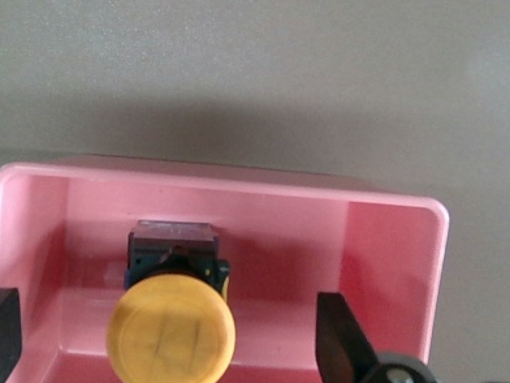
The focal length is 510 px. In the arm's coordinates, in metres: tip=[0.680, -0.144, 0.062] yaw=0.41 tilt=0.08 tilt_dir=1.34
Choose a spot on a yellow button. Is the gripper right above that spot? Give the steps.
Yellow button: pixel (171, 335)
Going straight down, the gripper lands at: (173, 304)
Gap right in the picture: about -0.001 m
Gap up in the picture: about -0.002 m
Picture right, in the arm's axes = (cos(yaw), sin(yaw)) = (cos(0.41), sin(0.41)) = (0.917, 0.399)
Picture up, in the arm's axes = (-sin(yaw), cos(yaw)) = (-0.399, 0.917)
Move = gap right * picture right + gap up * picture up = -0.001 * (0.917, 0.399) + (-0.002) * (-0.399, 0.917) = (0.000, -0.002) m
Goal = tip + move = (0.680, -0.144) + (0.000, -0.002) = (0.680, -0.146) m
Length of the move = sqrt(0.000^2 + (-0.002)^2) = 0.002 m
Lined up (within 0.02 m)? 0.002 < 0.02, so yes
